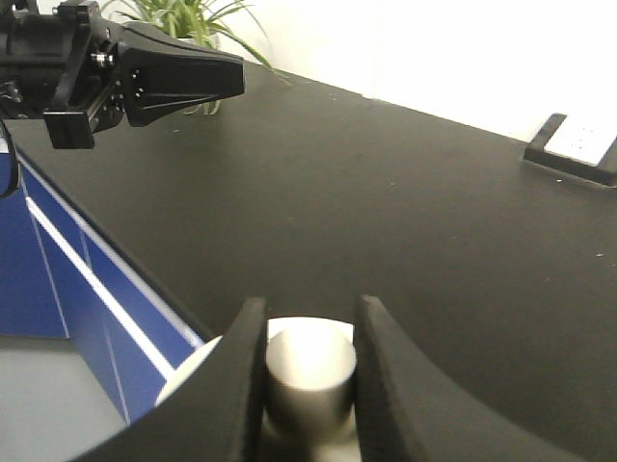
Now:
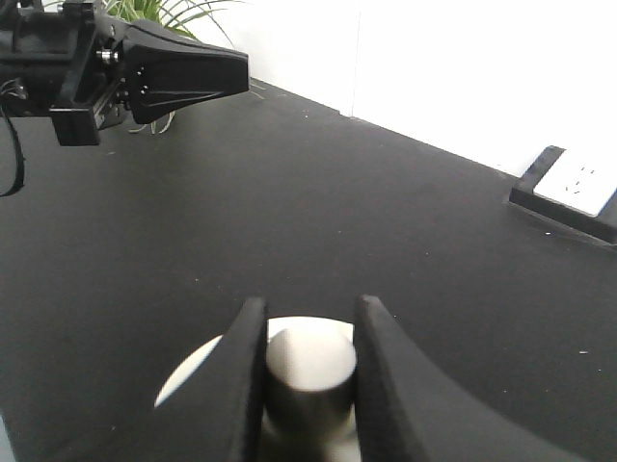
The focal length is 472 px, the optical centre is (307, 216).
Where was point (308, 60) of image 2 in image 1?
[330, 50]
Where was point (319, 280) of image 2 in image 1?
[387, 218]
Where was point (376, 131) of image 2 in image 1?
[397, 110]
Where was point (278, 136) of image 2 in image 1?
[314, 115]
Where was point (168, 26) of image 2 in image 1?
[207, 20]
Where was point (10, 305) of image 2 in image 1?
[148, 242]
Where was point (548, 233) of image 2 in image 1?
[558, 180]
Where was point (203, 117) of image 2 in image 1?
[243, 102]
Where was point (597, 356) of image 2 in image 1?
[611, 258]
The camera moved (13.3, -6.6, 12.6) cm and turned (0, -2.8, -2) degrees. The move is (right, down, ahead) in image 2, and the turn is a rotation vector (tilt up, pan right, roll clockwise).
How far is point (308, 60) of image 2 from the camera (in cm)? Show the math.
Same point in image 1: (330, 50)
Lens distortion: small
Without the rotation = (330, 50) rotated by (0, 2.8, 2) degrees = (359, 51)
Disparity in x = 359 − 308 = 51 px
Pixels from centre = 359 − 307 = 52 px
Depth = (focal length × move right − pixels from centre × move ahead) / disparity = (472 × 13.3 − 52 × 12.6) / 51 = (6277.6 − 655.2) / 51 = 5622.4 / 51 = 110.2 cm
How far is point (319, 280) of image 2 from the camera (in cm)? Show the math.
Same point in image 1: (387, 218)
Lens distortion: small
Without the rotation = (387, 218) rotated by (0, 2.8, 2) degrees = (411, 221)
Disparity in x = 411 − 319 = 92 px
Pixels from centre = 411 − 307 = 104 px
Depth = (focal length × move right − pixels from centre × move ahead) / disparity = (472 × 13.3 − 104 × 12.6) / 92 = (6277.6 − 1310.4) / 92 = 4967.2 / 92 = 54.0 cm
